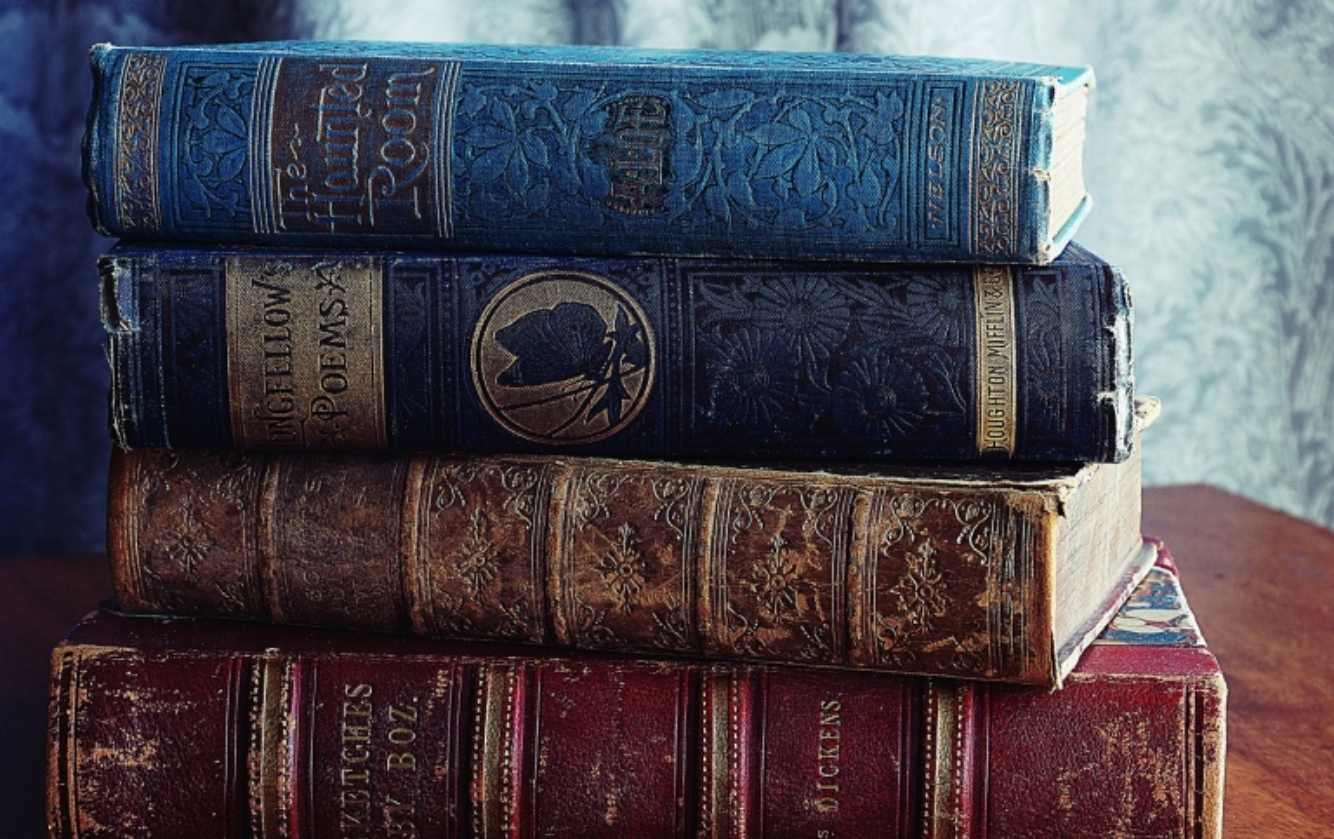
Prompt: Measure the top blue book @ x=586, y=153 for me, longest side. In m, please. Just the number.
Response: 0.189

Prompt: Give me the longest visible dimension of the dark navy blue book @ x=615, y=355. In m, please. Just the number.
Response: 0.192

Prompt: Work out how far the dark navy blue book @ x=615, y=355 is from the top blue book @ x=586, y=153. In m, please. Just the number.
Response: 0.038

Prompt: From the camera, how far is the dark navy blue book @ x=615, y=355 (m)? Just the number.
Response: 0.447

